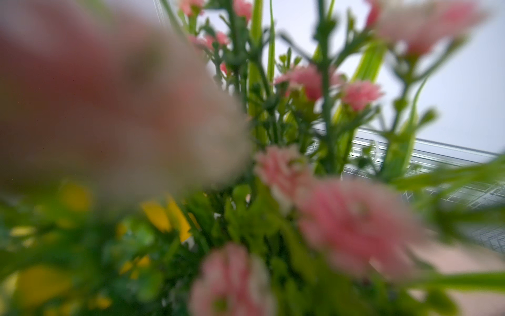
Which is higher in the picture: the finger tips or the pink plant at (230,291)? the finger tips
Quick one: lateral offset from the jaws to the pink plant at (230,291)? 0.007 meters to the left
